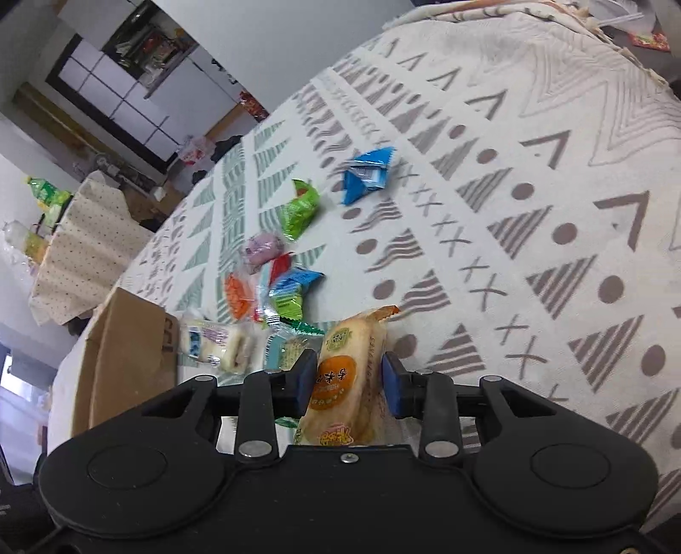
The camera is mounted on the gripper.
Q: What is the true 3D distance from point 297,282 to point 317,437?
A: 15.0 centimeters
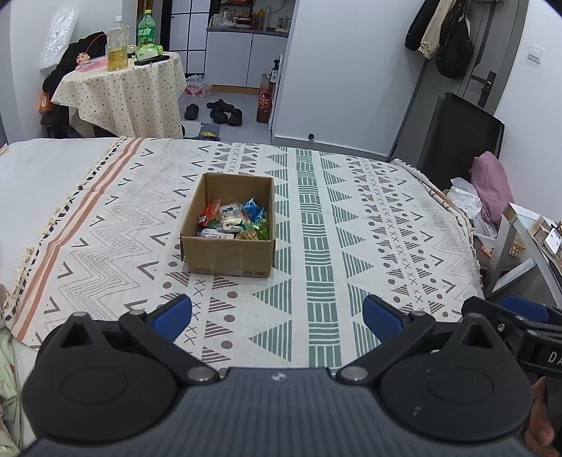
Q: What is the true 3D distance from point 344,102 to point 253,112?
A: 92.7 centimeters
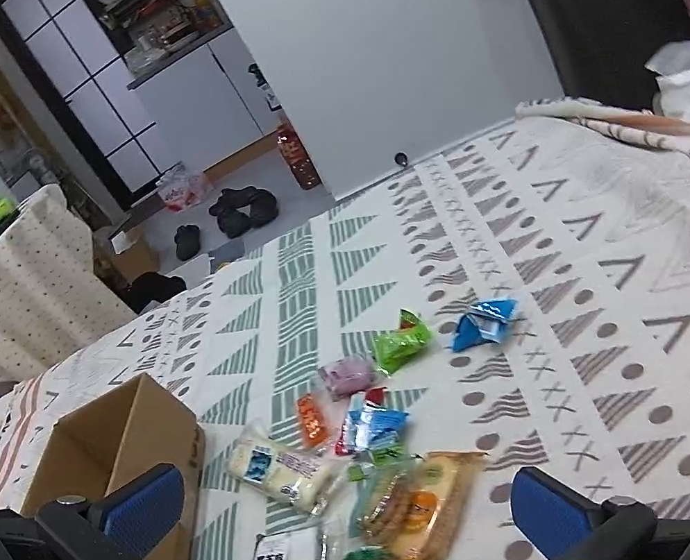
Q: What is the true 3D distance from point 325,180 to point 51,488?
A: 143.4 centimeters
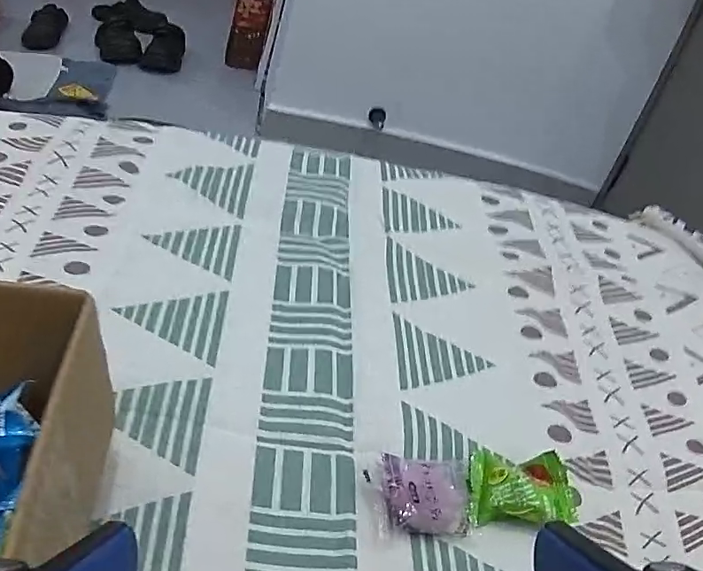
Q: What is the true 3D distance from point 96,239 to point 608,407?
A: 37.7 centimeters
